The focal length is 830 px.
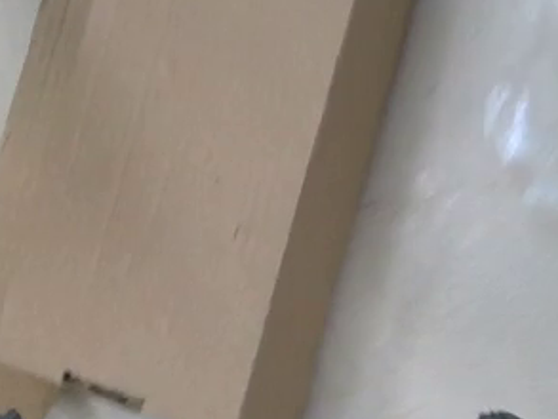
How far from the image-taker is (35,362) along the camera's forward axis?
254mm

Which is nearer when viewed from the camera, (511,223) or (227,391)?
(227,391)

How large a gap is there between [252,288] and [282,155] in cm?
3.9

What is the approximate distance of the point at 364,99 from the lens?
263 mm

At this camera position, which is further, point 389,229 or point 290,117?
point 389,229

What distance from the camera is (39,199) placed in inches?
10.53

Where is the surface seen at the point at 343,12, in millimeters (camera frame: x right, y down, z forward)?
(18, -56, 239)

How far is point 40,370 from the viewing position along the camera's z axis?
0.252m

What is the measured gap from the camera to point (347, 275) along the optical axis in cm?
27.6

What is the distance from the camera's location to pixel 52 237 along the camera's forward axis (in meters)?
0.262

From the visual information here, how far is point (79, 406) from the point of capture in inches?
11.96

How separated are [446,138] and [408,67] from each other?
1.14 inches

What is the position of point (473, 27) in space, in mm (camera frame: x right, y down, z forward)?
(64, -60, 279)

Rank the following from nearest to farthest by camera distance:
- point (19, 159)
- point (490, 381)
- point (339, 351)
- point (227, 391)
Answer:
point (227, 391)
point (490, 381)
point (339, 351)
point (19, 159)

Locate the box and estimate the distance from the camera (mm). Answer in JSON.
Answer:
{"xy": [221, 139], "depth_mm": 246}

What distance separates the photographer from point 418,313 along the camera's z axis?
0.264 metres

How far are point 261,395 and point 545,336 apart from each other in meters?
0.088

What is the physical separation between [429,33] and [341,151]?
0.199 ft
